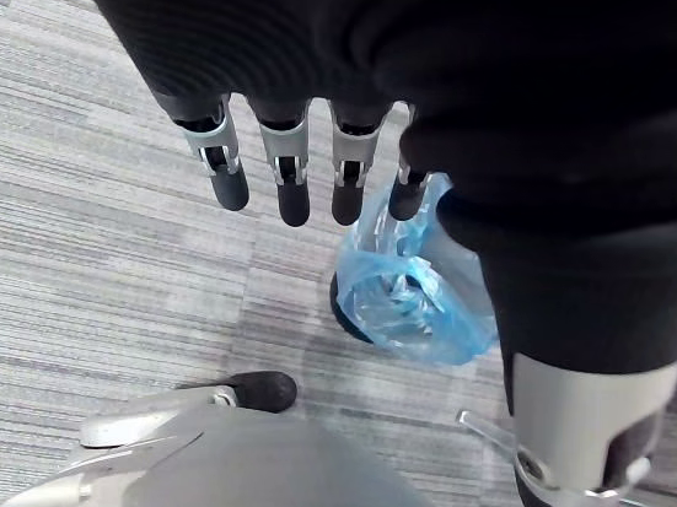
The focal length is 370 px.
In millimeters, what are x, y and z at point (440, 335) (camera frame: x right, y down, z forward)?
(111, 90, 394)

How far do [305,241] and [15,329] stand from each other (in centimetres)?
42.2

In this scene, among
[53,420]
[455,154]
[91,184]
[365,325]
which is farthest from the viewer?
[91,184]

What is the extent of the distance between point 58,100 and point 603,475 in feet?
2.609

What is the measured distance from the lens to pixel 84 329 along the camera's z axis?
1.812ft

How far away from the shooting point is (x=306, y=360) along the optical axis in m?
0.617

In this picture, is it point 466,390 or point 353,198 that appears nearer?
point 353,198

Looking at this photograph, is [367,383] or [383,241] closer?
[383,241]

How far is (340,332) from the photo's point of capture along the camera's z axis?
25.35 inches

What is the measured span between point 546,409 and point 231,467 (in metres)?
0.113

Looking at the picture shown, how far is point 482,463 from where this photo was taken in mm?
648

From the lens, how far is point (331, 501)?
119mm

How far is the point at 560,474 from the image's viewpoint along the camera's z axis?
86mm

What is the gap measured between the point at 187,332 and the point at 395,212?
1.671ft

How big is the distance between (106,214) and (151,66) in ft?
2.025

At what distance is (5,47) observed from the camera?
630mm

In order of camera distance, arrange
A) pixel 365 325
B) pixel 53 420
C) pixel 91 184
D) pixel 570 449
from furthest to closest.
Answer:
pixel 91 184 > pixel 53 420 > pixel 365 325 > pixel 570 449

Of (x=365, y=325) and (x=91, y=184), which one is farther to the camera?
(x=91, y=184)

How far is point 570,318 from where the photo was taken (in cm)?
6.1

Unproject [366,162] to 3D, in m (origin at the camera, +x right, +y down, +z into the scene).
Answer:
(0.010, -0.032, 0.134)

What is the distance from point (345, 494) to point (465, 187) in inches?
4.58

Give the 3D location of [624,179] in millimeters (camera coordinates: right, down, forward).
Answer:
(35, -9, 44)

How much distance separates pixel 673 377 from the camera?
67mm
